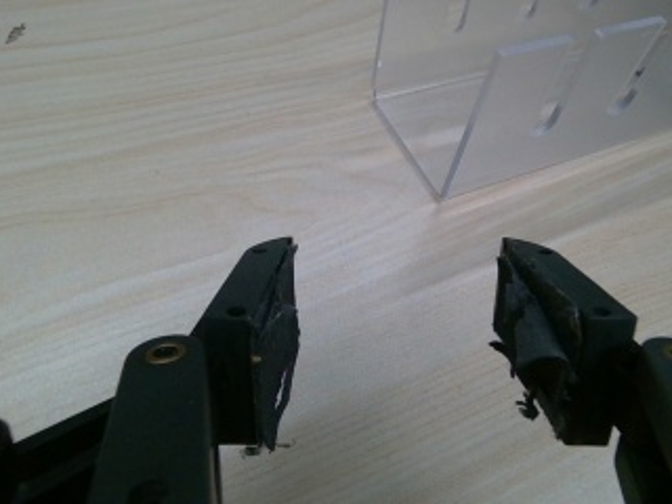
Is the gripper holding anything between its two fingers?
No, it's empty.
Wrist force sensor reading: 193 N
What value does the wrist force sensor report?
193 N
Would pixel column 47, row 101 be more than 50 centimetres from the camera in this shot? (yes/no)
no
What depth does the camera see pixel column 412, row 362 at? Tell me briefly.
Pixel column 412, row 362 has a depth from the camera of 14.9 centimetres.
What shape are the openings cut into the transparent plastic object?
They are narrow, elongated slots with rounded ends.
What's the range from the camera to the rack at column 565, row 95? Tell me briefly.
The rack at column 565, row 95 sits 15.6 centimetres from the camera.
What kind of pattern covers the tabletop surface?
Light wood grain
